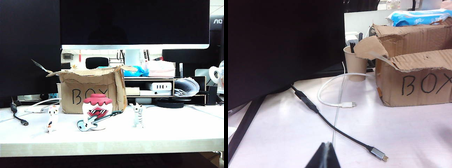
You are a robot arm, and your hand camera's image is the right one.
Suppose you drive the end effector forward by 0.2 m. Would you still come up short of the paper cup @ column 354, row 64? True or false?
True.
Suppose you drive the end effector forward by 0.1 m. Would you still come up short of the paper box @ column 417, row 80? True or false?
True.
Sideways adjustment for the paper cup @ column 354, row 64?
Right by 3.9 cm.
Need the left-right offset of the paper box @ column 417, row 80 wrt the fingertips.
Right by 16.3 cm.
